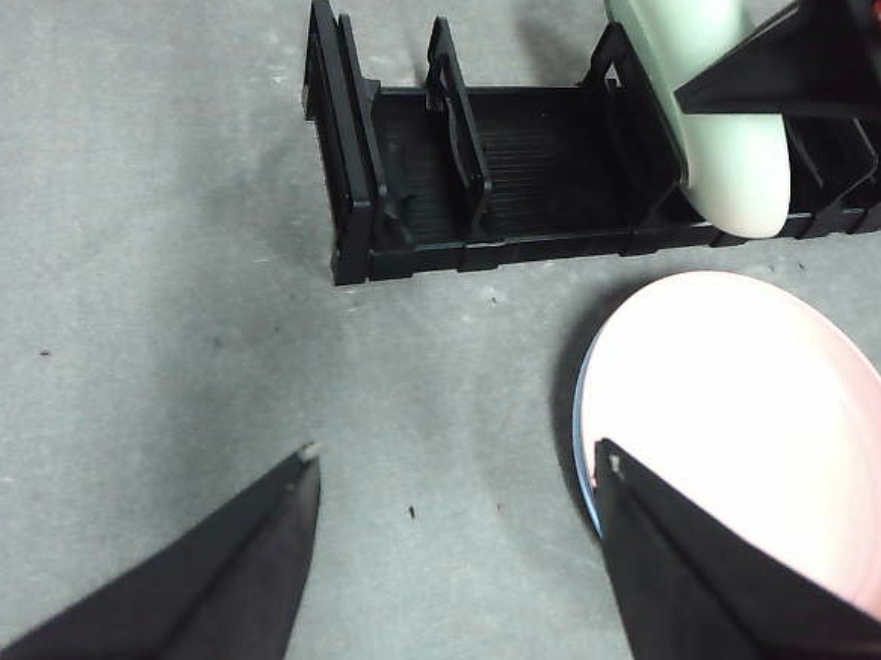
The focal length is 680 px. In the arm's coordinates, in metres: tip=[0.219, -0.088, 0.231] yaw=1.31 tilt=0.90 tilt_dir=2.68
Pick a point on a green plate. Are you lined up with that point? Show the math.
Green plate: pixel (680, 17)
Where the gripper would land if it went straight down: (348, 600)
Gap right in the picture ~ 0.103 m
Gap up in the picture ~ 0.200 m
Picture right, in the arm's axes = (cos(yaw), sin(yaw)) = (cos(1.31), sin(1.31)) = (0.258, 0.966)
Picture up, in the arm's axes = (-sin(yaw), cos(yaw)) = (-0.966, 0.258)
Move = gap right * picture right + gap up * picture up = 0.103 * (0.258, 0.966) + 0.200 * (-0.966, 0.258) = (-0.167, 0.151) m
New position = tip + move = (0.219, -0.088) + (-0.167, 0.151) = (0.052, 0.063) m
Distance to move = sqrt((-0.167)**2 + 0.151**2) = 0.225 m
Lined up (within 0.02 m)? 0.225 >= 0.02, so no
